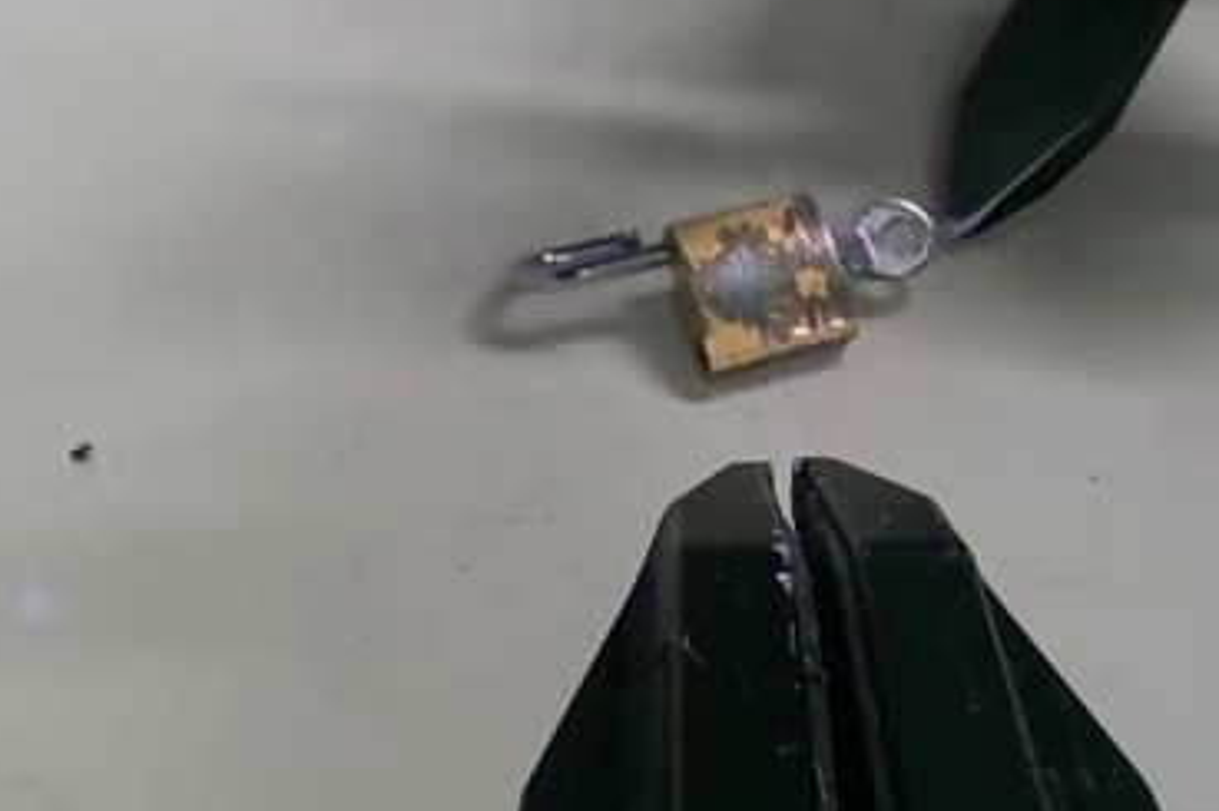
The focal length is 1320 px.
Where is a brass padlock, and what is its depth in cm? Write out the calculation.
Position in the image: (763, 273)
Opposite edges: (714, 215), (746, 367)
Size in pixels = √((746 - 714)² + (367 - 215)²) = 155 px
Real size ≈ 2.3 cm
Distance from the camera = focal length · real size / size in pixels = 1320 · 2.3 / 155 = 19.6 cm
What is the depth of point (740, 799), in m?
0.063
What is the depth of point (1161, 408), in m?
0.179
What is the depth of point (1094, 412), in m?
0.179
